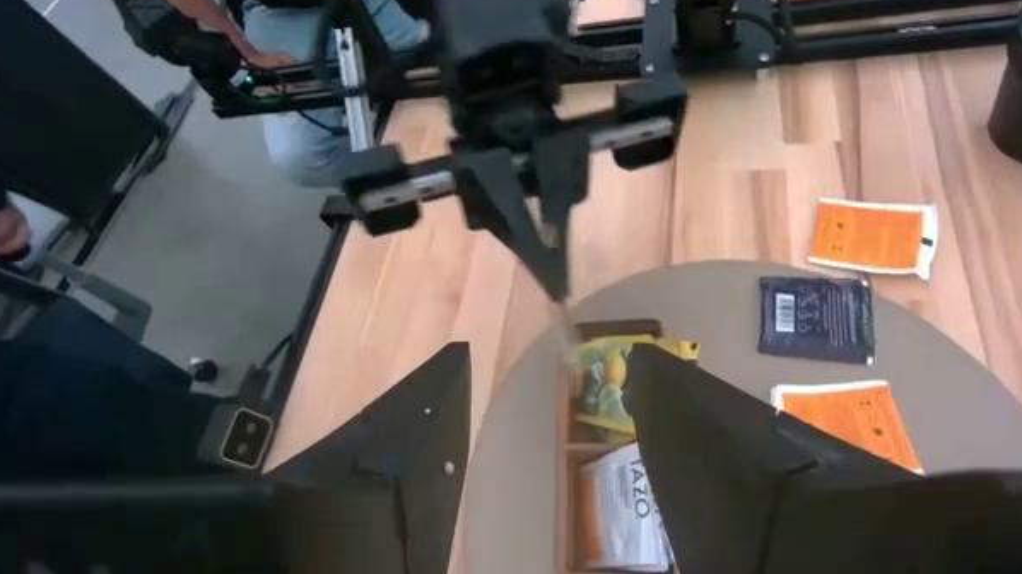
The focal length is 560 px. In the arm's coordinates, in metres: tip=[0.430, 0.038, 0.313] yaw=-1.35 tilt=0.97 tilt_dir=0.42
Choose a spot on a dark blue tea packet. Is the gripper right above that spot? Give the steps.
Dark blue tea packet: pixel (814, 310)
Where the gripper would land: (647, 541)
Error right in the image ≈ 0.139 m
Error up in the image ≈ 0.159 m
Image right, in the arm's axes = (cos(yaw), sin(yaw)) = (cos(-1.35), sin(-1.35)) = (0.219, -0.976)
Image up, in the arm's axes = (-sin(yaw), cos(yaw)) = (0.976, 0.219)
Move = error right × image right + error up × image up = 0.139 × (0.219, -0.976) + 0.159 × (0.976, 0.219) = (0.186, -0.101) m
Goal = tip + move = (0.430, 0.038) + (0.186, -0.101) = (0.616, -0.063) m
Length of the move = √(0.186² + (-0.101)²) = 0.212 m
Lined up (within 0.02 m)? 0.212 ≥ 0.02, so no
